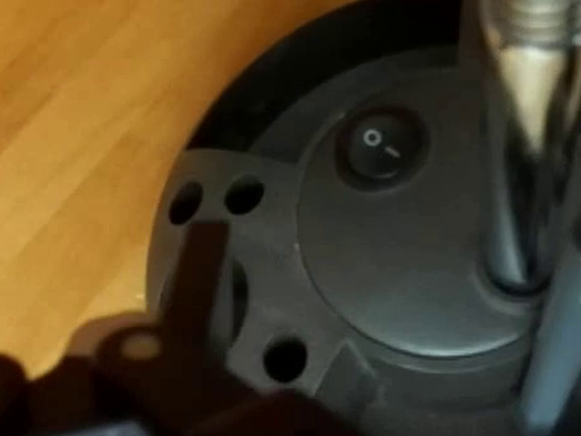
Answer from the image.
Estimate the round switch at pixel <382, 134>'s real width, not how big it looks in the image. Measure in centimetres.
1.9 centimetres
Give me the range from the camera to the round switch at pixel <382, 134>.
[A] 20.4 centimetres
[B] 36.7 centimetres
[A]
